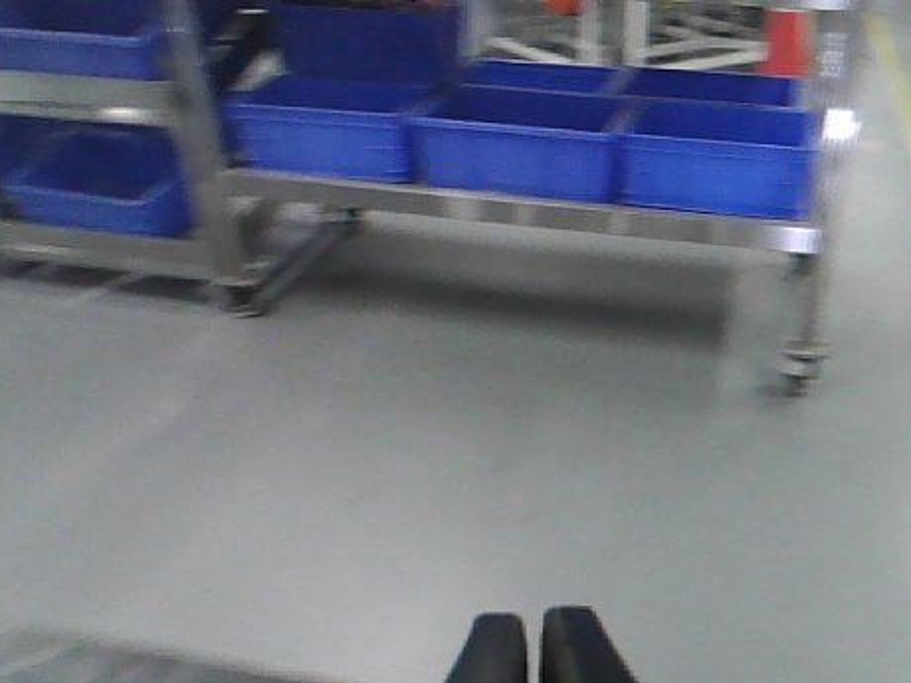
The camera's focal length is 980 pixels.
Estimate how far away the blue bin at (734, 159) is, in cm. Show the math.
True span ≈ 40.2 cm
Endpoints: (625, 152), (817, 165)
Span in the image = √((817 - 625)² + (165 - 152)²) = 192 px
Distance = focal length × true span / span in the image = 980 × 40.2 / 192 = 205.2 cm
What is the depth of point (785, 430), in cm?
210.0
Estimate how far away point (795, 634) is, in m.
1.577
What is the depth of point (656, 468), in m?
1.974
